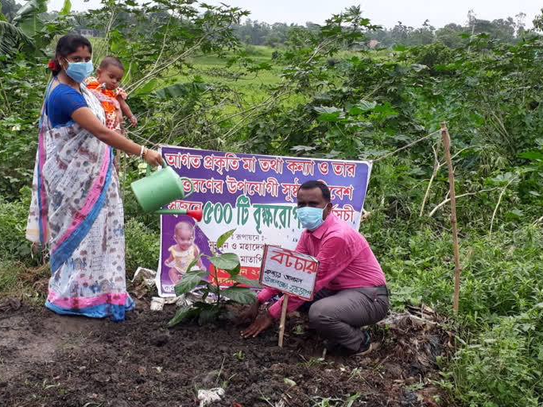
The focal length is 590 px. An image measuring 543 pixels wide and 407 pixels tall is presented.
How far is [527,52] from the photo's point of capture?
21.5 feet

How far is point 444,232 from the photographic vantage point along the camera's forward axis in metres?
5.04

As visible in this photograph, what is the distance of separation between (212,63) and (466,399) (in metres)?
5.81

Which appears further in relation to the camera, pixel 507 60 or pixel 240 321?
pixel 507 60

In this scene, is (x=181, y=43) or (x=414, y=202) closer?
(x=414, y=202)

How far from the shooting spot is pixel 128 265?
14.9ft

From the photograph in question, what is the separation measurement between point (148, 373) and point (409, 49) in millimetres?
4719

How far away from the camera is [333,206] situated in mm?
4250

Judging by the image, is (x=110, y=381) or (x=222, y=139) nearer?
(x=110, y=381)

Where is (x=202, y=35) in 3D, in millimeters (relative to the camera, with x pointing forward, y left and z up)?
(7078, 831, 2020)

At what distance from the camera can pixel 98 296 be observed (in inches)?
144

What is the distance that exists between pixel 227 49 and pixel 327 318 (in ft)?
16.0

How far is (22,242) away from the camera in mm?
4608

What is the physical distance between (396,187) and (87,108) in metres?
3.11

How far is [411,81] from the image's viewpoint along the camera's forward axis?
253 inches

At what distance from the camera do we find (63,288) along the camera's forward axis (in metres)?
3.62

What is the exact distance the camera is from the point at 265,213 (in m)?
4.27

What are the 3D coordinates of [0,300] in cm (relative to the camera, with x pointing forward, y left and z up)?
(392, 181, -65)

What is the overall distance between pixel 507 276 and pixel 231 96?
13.4 feet

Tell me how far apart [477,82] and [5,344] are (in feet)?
17.9

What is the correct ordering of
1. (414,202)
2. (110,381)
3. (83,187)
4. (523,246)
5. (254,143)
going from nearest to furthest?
(110,381) → (83,187) → (523,246) → (414,202) → (254,143)

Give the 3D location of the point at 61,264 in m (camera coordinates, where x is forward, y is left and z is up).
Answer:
(3.61, 1.29, -0.37)

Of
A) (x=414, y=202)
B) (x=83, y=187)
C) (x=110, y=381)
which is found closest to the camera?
(x=110, y=381)
